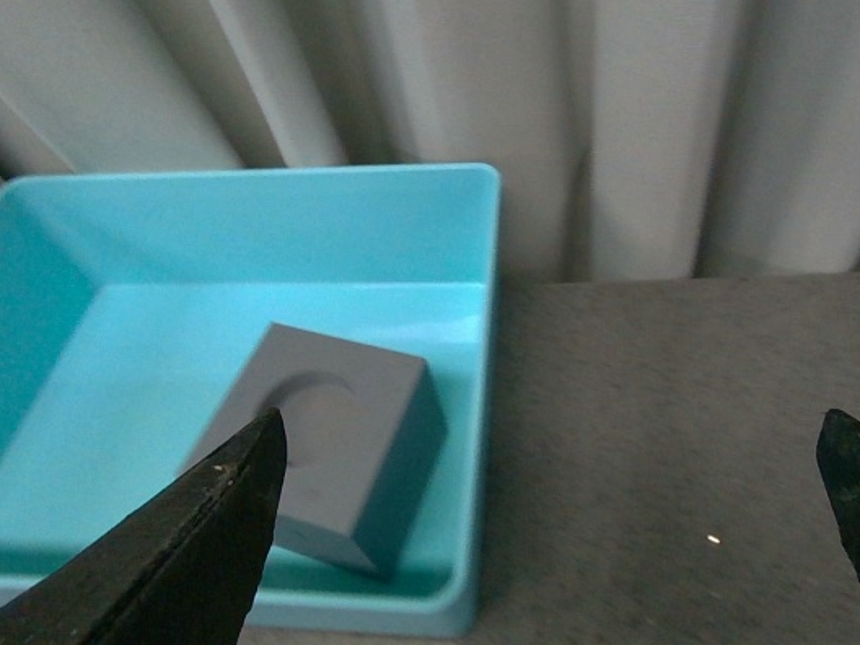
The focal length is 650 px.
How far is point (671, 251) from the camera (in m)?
0.43
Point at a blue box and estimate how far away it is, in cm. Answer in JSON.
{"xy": [124, 293], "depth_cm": 47.6}
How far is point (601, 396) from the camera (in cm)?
38.6
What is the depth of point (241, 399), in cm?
31.3
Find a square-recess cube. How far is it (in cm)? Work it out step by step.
Position in the image: (357, 403)
Opposite edges: (224, 403), (426, 480)
Apparent size = sqrt((426 - 224)**2 + (480 - 403)**2) = 216 px
Real size ~ 10.9 cm
Depth = focal length * real size / apparent size = 650 * 10.9 / 216 = 32.8 cm
